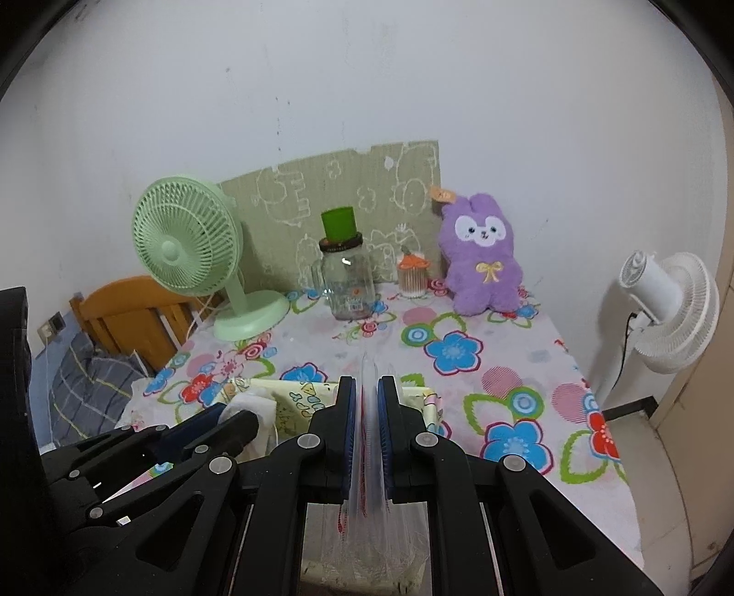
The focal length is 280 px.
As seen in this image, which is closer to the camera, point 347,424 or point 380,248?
point 347,424

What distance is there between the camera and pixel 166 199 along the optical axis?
316 millimetres

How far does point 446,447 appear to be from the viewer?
0.07 meters

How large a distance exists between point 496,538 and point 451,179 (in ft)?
1.76

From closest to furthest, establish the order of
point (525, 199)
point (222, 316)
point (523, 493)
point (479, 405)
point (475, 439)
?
point (523, 493) → point (475, 439) → point (479, 405) → point (525, 199) → point (222, 316)

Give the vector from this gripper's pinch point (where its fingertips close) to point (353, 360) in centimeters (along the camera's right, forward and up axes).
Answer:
(-1.8, 27.2, -2.9)

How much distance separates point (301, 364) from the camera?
1.343 feet

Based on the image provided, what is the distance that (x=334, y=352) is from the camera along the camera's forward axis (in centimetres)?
42.5

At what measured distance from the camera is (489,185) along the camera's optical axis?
1.520 feet

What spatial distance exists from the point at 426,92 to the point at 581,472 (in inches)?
23.56

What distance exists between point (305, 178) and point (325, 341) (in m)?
0.32

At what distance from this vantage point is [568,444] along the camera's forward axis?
0.22 m

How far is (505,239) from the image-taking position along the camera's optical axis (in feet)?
1.38

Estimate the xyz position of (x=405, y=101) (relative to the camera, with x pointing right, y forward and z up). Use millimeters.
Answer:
(72, 399, 383)

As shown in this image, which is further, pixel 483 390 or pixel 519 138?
pixel 519 138

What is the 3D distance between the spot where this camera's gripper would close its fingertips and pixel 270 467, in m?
0.07

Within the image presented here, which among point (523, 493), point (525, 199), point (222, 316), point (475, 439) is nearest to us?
point (523, 493)

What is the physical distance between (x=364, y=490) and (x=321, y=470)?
37 mm

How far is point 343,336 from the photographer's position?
17.93 inches

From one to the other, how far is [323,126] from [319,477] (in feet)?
1.79

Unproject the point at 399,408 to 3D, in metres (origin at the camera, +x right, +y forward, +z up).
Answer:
(0.012, 0.094, -0.033)

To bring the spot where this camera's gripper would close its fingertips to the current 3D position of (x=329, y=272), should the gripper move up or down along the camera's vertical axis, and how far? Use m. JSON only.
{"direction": "up", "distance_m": 0.103}

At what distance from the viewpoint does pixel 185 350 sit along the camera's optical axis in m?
0.49

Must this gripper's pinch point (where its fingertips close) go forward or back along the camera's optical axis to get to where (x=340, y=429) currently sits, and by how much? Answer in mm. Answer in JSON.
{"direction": "back", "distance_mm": 44}

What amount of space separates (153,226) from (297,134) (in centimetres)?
31.1

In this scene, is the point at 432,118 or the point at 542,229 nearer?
the point at 432,118

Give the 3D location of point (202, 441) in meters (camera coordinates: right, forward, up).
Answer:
(-0.078, 0.109, -0.061)
